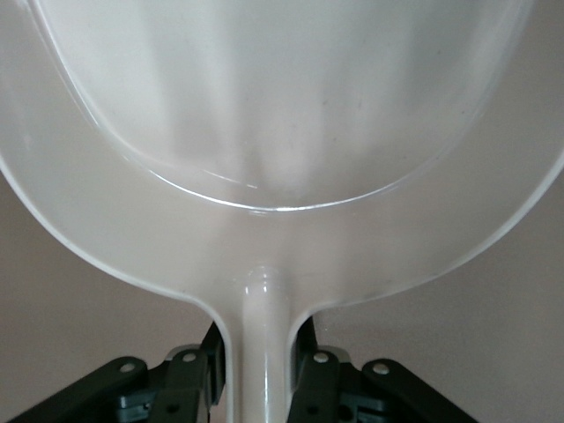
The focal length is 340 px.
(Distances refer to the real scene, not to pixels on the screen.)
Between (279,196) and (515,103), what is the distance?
11.5 centimetres

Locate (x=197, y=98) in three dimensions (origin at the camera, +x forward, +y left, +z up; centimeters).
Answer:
(16.6, 4.2, 5.7)

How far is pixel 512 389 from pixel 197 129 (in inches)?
10.12

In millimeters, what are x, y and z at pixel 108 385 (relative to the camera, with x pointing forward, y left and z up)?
(101, 52, -51)

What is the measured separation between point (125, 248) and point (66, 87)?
80 mm

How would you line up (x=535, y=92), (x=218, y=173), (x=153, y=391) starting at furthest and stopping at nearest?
(x=218, y=173) → (x=535, y=92) → (x=153, y=391)

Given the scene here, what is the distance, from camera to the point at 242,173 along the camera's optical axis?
18.0cm

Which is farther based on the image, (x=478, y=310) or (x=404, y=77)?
(x=478, y=310)

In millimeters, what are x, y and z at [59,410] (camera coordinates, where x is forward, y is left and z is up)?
(90, 60, -52)

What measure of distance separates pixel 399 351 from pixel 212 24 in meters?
0.213

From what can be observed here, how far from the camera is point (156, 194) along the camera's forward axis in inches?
6.59

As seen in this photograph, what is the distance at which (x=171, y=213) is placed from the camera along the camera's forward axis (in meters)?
0.164

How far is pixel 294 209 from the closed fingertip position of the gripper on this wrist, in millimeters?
70

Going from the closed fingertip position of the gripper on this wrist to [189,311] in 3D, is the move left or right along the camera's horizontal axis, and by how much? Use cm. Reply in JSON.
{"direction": "left", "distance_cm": 5.0}

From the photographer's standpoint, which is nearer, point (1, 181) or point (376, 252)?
point (376, 252)

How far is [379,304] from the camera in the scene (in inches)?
8.06

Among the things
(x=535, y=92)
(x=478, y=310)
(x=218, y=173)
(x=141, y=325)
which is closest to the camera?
(x=535, y=92)

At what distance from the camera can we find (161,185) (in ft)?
0.567

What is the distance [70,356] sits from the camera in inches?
9.45

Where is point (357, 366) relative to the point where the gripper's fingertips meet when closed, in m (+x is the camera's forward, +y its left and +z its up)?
(0.061, -0.058, -0.038)

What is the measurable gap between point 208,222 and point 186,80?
0.069 metres

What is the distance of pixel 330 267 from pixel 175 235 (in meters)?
0.072

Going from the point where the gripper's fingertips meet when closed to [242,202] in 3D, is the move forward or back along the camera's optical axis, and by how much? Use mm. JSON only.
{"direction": "forward", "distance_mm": 20}

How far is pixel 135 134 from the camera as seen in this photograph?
170mm

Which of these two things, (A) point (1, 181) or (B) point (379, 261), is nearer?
(B) point (379, 261)

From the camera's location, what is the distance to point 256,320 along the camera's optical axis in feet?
0.454

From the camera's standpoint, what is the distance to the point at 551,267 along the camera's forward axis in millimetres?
186
